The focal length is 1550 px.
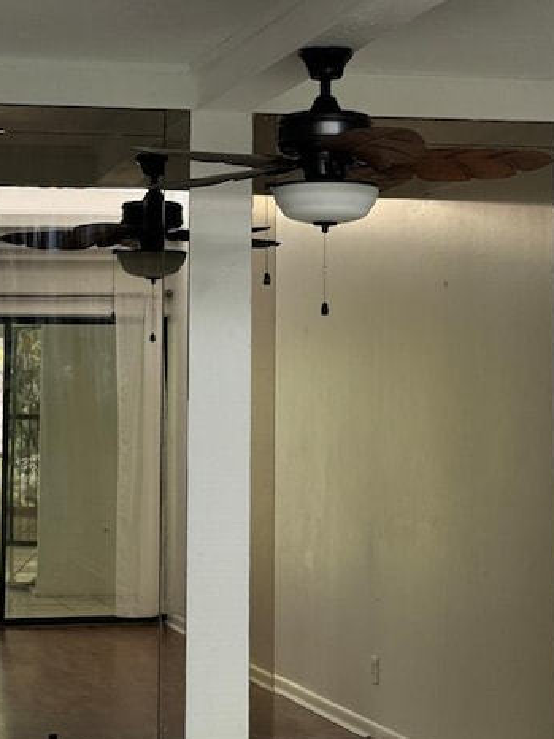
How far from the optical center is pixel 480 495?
5416 mm

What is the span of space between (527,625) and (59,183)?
2.13m

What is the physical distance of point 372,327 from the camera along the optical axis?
563cm

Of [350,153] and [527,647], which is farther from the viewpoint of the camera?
[527,647]

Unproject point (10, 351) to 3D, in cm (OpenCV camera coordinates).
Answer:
(-83, -6, 478)

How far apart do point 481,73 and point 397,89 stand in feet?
0.89

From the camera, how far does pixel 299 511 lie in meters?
5.22

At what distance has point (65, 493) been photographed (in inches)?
189

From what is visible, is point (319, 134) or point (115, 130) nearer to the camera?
point (319, 134)

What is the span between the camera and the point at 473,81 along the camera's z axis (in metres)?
5.06

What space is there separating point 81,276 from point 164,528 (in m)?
0.83

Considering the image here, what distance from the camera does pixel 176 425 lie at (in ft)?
15.9

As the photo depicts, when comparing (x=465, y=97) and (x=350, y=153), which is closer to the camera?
(x=350, y=153)

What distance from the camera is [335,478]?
550 cm

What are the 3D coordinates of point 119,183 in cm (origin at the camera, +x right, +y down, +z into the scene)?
(-49, -58, 483)

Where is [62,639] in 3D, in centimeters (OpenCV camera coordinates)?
(-66, 83, 476)

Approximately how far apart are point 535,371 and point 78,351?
1.55m

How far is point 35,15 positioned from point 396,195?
1701 millimetres

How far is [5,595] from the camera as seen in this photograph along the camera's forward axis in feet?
15.7

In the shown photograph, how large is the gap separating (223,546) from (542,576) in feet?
3.64

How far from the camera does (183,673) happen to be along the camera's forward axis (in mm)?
4776
